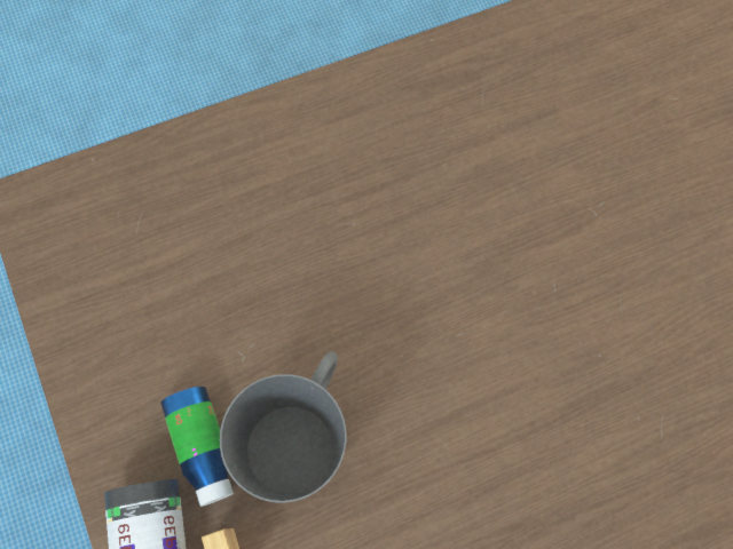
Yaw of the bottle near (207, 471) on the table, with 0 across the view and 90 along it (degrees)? 69
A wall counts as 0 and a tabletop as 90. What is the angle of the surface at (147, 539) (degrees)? 77
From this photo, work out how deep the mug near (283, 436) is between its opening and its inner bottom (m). 0.110
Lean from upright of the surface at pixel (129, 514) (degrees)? 81
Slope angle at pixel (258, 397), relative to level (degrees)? 85
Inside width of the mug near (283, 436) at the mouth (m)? 0.097
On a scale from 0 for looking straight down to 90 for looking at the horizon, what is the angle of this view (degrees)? 18
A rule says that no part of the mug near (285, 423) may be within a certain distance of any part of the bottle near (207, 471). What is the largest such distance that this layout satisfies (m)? 0.011
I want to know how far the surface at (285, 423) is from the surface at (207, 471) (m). 0.087
